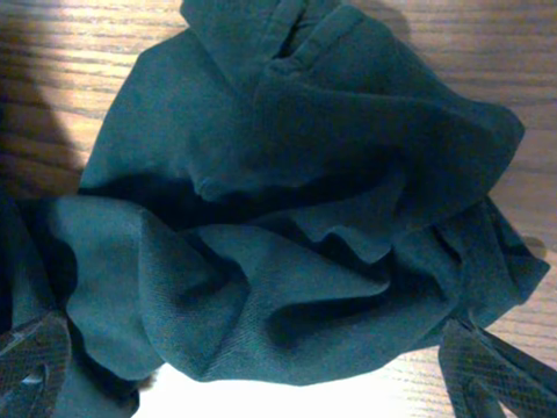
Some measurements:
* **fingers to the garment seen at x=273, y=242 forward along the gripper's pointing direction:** 47 millimeters
